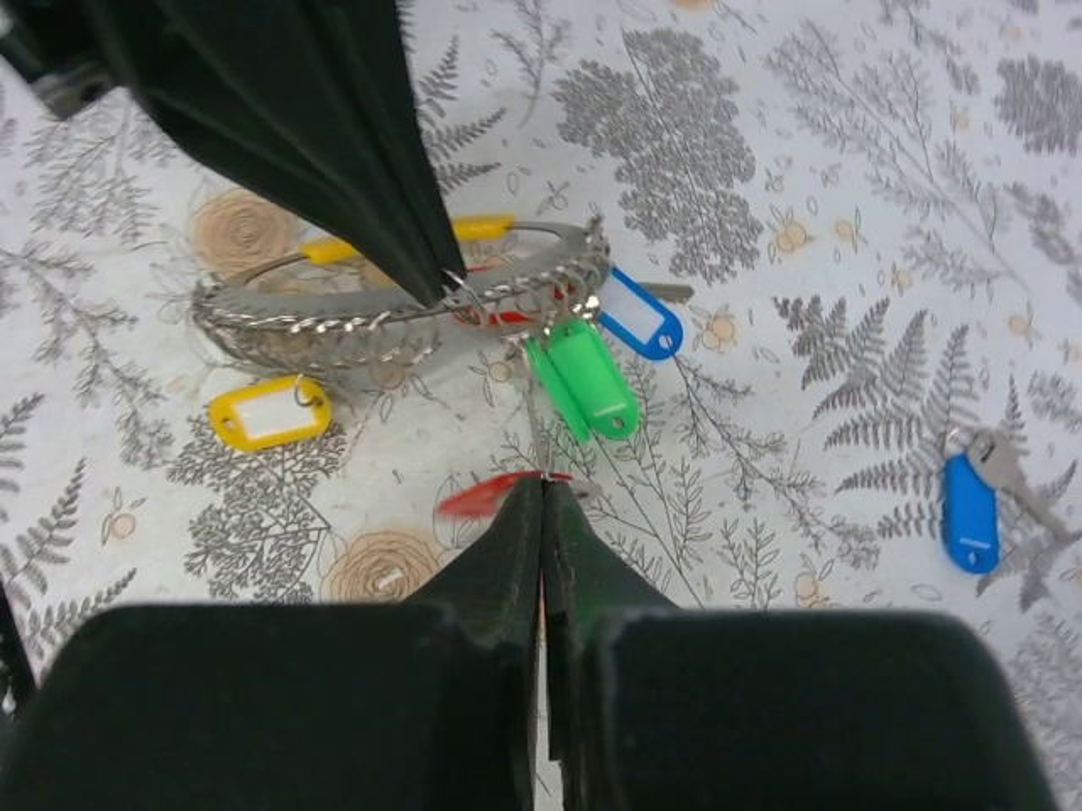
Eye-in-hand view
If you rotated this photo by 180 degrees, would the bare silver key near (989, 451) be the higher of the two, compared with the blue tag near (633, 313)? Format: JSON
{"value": "yes"}

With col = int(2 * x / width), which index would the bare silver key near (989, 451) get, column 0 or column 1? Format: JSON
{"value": "column 1"}

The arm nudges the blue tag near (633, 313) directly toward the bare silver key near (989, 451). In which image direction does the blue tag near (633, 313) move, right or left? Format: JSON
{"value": "right"}

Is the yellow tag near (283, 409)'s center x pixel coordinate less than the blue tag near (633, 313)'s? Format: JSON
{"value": "yes"}

